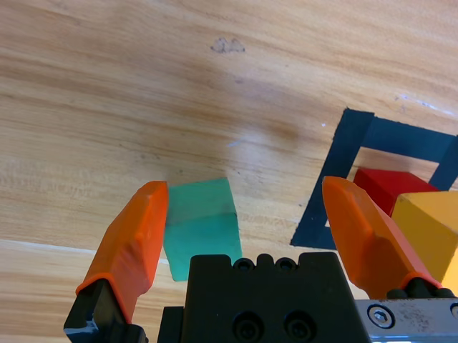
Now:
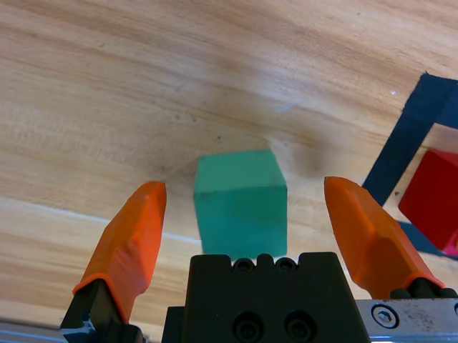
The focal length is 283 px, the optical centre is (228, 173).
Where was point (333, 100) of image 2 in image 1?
[275, 134]
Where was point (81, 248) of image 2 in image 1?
[63, 277]
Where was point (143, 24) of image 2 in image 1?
[107, 82]
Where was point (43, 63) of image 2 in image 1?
[19, 119]
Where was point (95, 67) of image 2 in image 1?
[67, 119]
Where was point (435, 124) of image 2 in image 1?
[361, 147]
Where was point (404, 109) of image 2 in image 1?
[334, 137]
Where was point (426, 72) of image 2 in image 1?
[347, 107]
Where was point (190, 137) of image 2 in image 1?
[155, 172]
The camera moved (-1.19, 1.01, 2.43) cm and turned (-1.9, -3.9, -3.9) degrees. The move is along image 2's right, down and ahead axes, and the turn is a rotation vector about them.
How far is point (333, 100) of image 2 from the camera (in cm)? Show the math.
Match in image 1: (275, 134)
Lens distortion: small
Without the rotation = (275, 134) rotated by (1.9, 3.9, 3.9) degrees = (298, 128)
Parallax in x = 298 − 333 = -35 px
Pixels from centre = 298 − 228 = 70 px
Depth = (focal length × move right − pixels from centre × move ahead) ÷ parallax = (283 × (-1.19) − 70 × 2.43) ÷ (-35) = (-336.77 − 170.1) ÷ (-35) = -506.87 ÷ (-35) = 14.5 cm
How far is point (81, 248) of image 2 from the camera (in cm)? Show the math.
Match in image 1: (63, 277)
Lens distortion: small
Without the rotation = (63, 277) rotated by (1.9, 3.9, 3.9) degrees = (83, 253)
Parallax in y = 253 − 248 = 5 px, too small to triangulate
Depth by eye ≈ 18.2 cm
